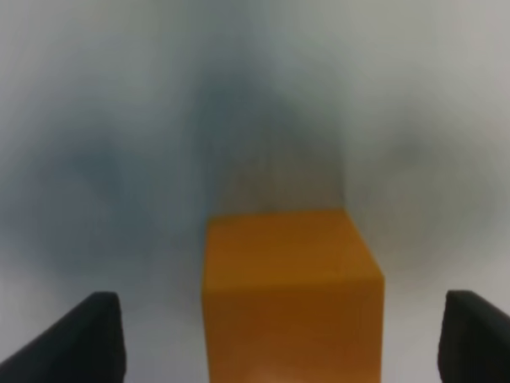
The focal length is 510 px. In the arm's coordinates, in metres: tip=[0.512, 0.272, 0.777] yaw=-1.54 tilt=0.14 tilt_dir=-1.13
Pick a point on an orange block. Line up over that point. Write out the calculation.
Orange block: at (326, 324)
Going straight down, the gripper lands at: (288, 308)
Offset right in the image ≈ 0.007 m
Offset up in the image ≈ 0.003 m
Image right, in the arm's axes = (cos(yaw), sin(yaw)) = (cos(-1.54), sin(-1.54)) = (0.031, -1.000)
Image up, in the arm's axes = (-sin(yaw), cos(yaw)) = (1.000, 0.031)
Move = offset right × image right + offset up × image up = 0.007 × (0.031, -1.000) + 0.003 × (1.000, 0.031) = (0.003, -0.007) m
Target = tip + move = (0.512, 0.272) + (0.003, -0.007) = (0.515, 0.265) m
Length of the move = √(0.003² + (-0.007)²) = 0.008 m
Lined up to begin with (within 0.02 m)? 0.008 < 0.02, so yes
